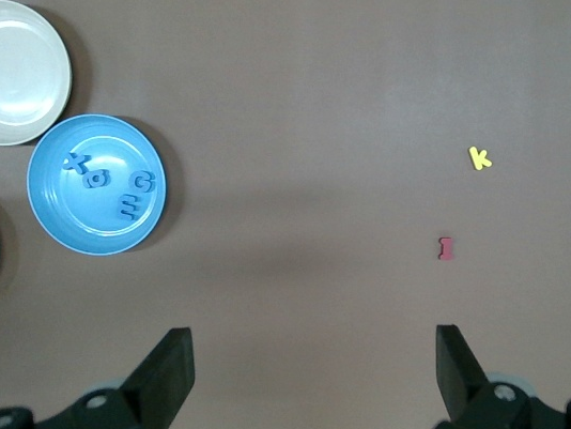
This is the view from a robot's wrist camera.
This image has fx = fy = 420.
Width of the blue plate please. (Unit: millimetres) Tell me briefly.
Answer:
196 mm, roughly.
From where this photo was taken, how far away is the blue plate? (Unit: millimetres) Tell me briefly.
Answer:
It's 590 mm away.
